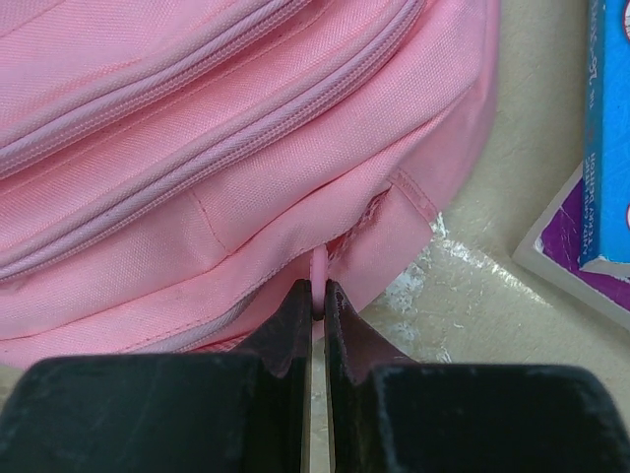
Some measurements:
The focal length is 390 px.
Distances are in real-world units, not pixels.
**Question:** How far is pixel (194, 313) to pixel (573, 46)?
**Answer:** It comes to 8.6 inches.

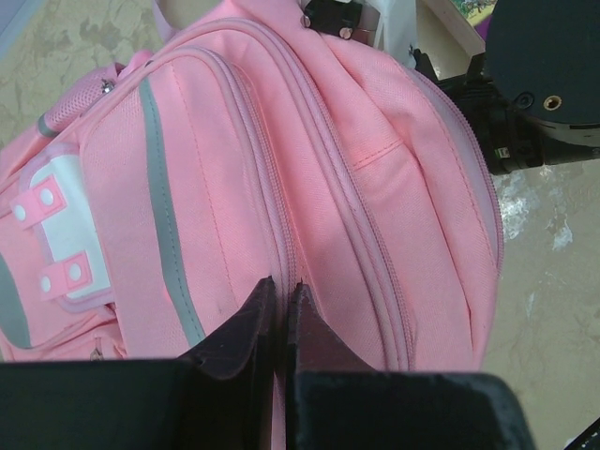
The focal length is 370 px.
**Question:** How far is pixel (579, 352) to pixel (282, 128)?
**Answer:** It comes to 14.3 inches.

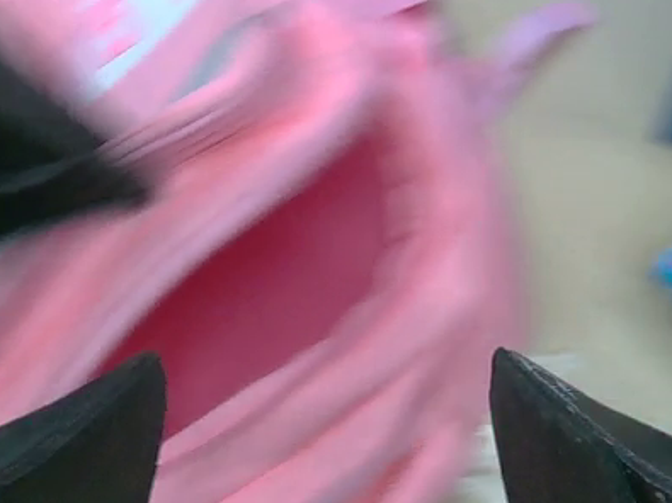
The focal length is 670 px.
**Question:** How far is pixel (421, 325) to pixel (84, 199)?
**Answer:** It comes to 5.5 inches.

